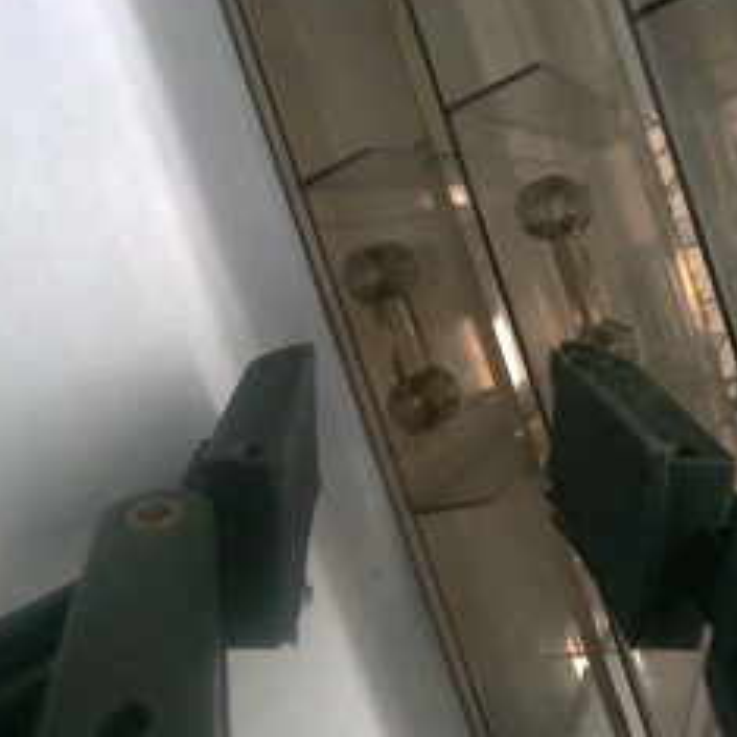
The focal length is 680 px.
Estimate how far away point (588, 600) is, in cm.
11.6
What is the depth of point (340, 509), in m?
0.13
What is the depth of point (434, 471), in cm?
13.6
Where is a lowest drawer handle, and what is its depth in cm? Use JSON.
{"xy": [424, 396], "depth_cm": 13.3}
